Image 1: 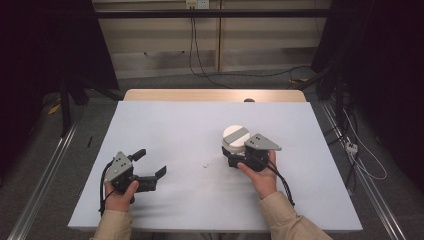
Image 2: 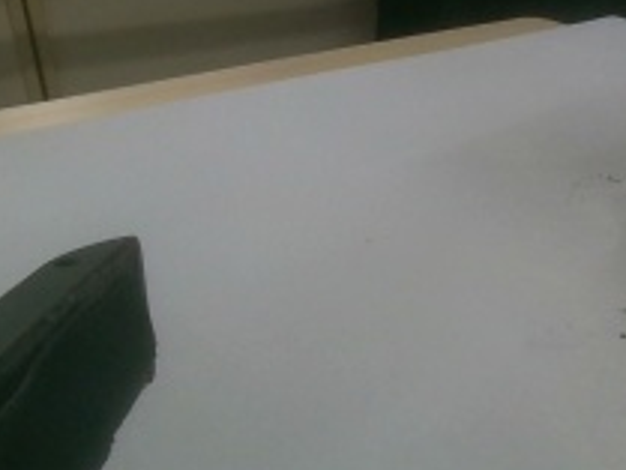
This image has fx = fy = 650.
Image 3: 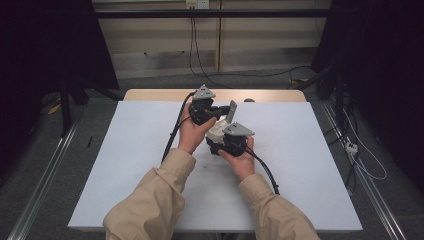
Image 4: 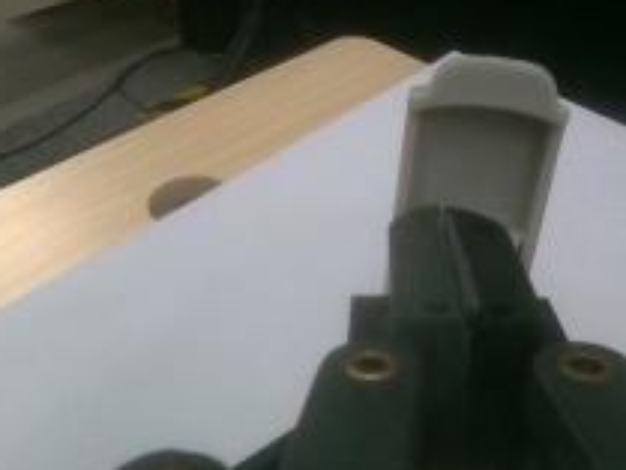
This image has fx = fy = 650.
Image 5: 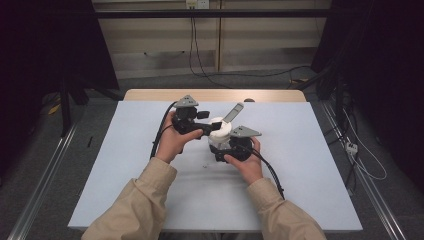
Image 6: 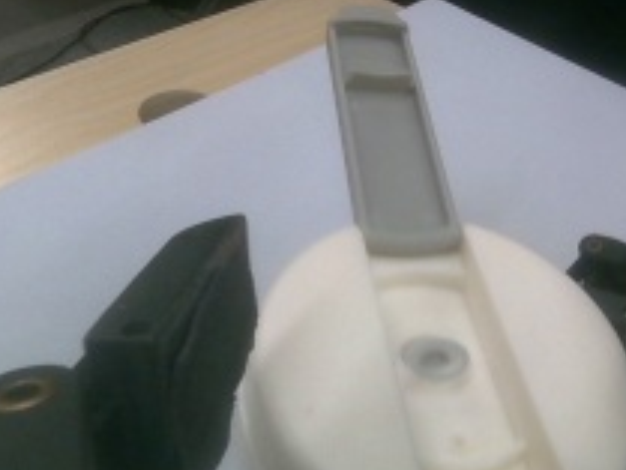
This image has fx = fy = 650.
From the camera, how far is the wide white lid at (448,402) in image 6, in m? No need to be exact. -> 0.13
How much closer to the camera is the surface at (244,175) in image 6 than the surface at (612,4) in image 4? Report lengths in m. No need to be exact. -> 0.37
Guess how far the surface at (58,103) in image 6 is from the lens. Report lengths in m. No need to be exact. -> 0.40
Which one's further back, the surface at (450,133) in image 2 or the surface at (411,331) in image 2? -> surface at (450,133) in image 2
